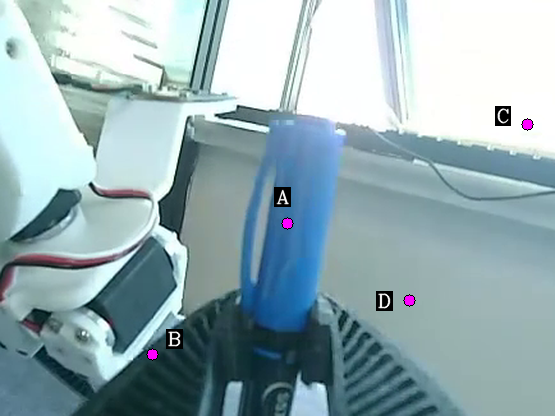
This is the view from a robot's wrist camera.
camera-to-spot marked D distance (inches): 21.9
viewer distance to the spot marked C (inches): 27.3
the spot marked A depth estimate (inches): 4.5
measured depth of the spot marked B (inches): 4.1
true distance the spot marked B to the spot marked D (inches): 18.9
